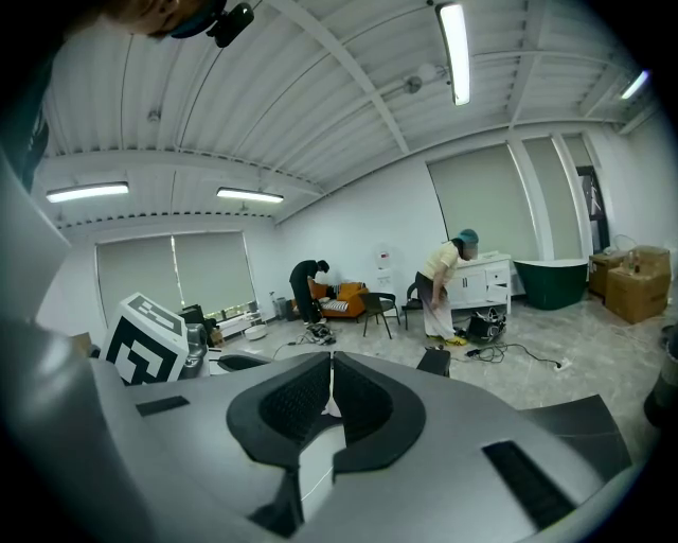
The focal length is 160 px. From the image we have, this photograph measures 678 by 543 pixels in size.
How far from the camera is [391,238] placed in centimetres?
265.2

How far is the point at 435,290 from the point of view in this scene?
1342mm

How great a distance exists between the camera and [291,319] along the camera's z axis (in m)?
3.438

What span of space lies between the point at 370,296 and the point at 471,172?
2.520 metres

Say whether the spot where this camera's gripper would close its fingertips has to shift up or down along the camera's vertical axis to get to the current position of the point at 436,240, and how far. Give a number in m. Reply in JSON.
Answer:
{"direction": "up", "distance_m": 0.546}

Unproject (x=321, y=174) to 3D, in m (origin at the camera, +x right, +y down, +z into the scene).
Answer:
(-0.286, -1.772, 2.649)

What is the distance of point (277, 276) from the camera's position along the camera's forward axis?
13.228 ft

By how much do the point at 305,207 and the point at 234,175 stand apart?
76.99 inches

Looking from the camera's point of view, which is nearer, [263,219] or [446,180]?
[446,180]

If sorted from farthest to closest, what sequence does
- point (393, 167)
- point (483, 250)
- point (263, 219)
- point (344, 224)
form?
point (263, 219)
point (344, 224)
point (393, 167)
point (483, 250)

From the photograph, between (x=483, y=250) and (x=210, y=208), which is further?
(x=210, y=208)

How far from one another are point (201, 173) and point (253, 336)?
2.785m

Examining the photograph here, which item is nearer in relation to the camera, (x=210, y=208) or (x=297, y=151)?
(x=297, y=151)

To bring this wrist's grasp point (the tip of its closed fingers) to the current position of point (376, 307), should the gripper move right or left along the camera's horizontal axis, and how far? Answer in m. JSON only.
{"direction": "right", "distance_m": 0.520}

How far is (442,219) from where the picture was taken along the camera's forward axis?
2.161m

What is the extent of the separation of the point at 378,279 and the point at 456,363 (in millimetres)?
1670

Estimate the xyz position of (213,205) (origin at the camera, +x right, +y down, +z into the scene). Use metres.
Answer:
(-2.442, -1.307, 2.555)

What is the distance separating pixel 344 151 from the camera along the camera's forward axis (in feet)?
6.913

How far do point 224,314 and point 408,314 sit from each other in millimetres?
3742

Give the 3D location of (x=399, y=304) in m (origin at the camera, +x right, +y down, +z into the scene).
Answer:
(1.124, 0.601, 2.719)

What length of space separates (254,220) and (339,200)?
86.95 inches

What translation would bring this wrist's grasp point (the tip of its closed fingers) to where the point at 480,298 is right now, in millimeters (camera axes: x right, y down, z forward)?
(1880, 302, 1554)

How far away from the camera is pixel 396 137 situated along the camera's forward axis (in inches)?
66.86

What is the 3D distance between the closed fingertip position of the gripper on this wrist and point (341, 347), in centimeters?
211.9

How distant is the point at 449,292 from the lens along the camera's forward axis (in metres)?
1.887

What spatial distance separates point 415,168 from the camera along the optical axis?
2.217 metres

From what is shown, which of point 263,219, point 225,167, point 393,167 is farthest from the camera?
point 263,219
